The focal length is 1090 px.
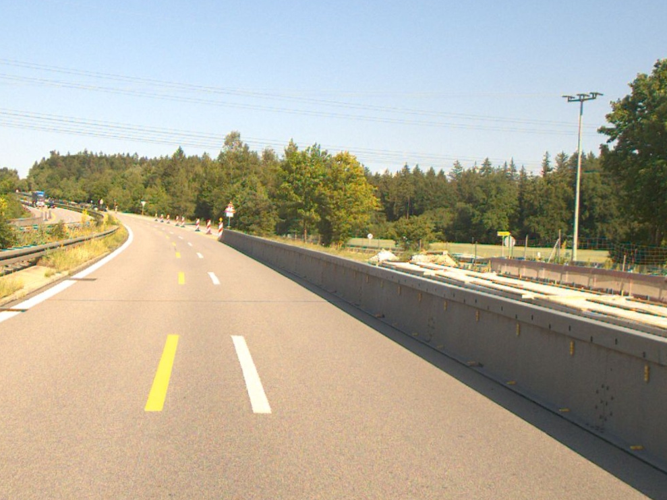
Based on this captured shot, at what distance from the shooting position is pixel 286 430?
8113 mm

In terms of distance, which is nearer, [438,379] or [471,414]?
[471,414]

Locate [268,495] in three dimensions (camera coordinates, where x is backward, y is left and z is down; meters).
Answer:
(-6.14, 0.37, 1.31)

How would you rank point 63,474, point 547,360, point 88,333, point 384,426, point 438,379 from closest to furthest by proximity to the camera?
point 63,474
point 384,426
point 547,360
point 438,379
point 88,333

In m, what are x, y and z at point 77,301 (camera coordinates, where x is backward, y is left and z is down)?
(-20.32, 4.85, 0.93)

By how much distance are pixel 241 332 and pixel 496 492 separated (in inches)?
352

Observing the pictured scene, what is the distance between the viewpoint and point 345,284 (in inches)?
884

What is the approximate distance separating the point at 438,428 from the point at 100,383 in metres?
3.49

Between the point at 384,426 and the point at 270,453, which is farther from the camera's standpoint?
the point at 384,426

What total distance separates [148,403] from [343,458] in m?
2.49

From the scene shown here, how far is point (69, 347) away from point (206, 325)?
3.50 m

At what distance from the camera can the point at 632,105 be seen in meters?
70.8

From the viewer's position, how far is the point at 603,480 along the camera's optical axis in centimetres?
670

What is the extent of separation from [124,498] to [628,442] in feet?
12.1

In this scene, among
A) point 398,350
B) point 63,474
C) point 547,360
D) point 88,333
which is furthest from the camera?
point 88,333

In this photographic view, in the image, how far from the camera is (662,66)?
70.8m

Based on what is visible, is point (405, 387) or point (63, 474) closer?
point (63, 474)

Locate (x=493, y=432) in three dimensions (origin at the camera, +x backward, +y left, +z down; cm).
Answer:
(-819, -116, 128)

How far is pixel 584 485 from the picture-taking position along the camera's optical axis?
6607 millimetres

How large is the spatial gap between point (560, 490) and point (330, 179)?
70.7 metres

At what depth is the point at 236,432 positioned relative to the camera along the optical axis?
26.0 feet

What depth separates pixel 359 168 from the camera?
251 feet

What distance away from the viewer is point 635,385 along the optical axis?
7983 millimetres
